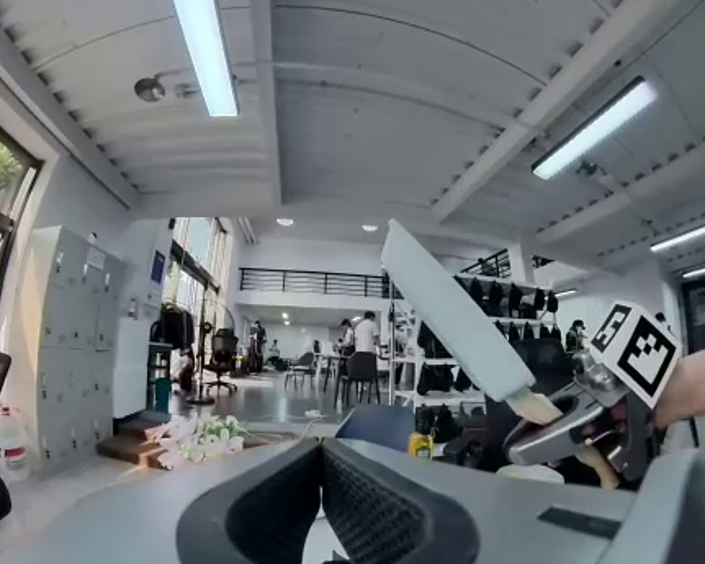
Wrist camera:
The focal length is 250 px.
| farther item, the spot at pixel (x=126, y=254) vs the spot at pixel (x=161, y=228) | the spot at pixel (x=161, y=228) |
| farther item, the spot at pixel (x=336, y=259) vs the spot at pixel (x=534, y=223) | the spot at pixel (x=336, y=259) |
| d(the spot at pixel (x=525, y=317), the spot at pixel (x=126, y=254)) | 4.88 meters |
